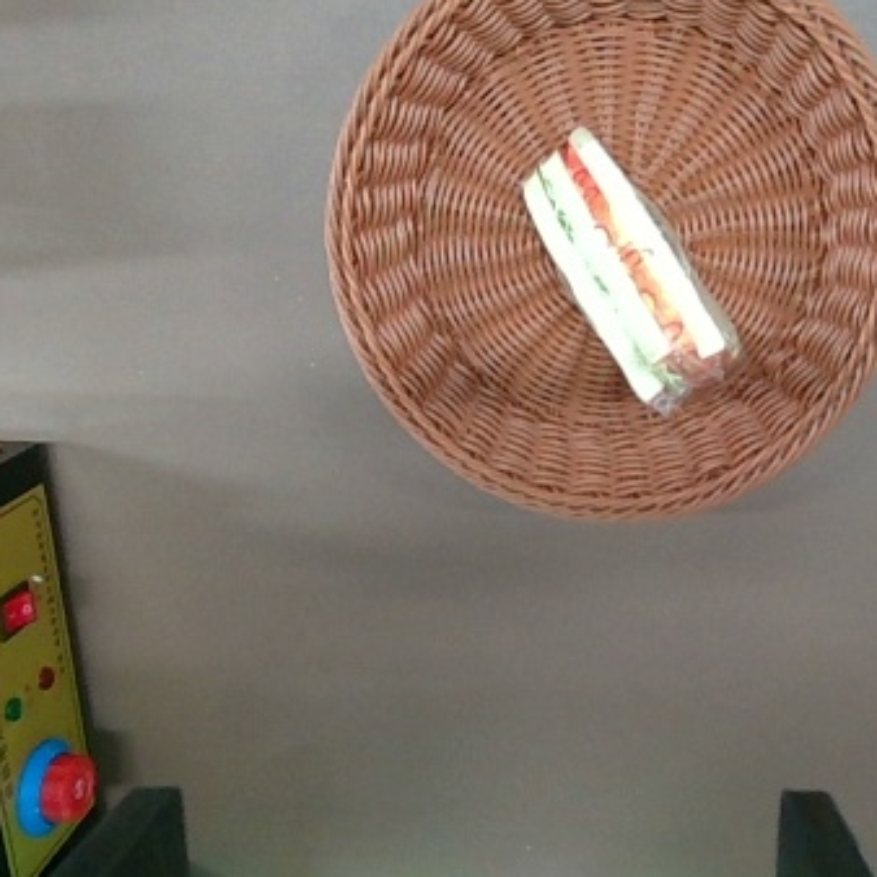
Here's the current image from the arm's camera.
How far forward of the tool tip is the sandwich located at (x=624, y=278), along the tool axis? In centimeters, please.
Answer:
Roughly 32.8 cm
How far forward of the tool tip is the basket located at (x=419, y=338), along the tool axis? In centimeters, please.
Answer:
Roughly 41.0 cm
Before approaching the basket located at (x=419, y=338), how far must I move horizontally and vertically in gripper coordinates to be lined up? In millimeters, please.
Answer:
66 mm left and 66 mm up
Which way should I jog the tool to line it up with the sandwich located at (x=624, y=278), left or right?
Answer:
Right
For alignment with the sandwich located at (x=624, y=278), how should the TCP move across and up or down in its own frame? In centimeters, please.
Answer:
4.2 cm right and 9.5 cm up
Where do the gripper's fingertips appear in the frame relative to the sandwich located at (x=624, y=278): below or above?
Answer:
Below
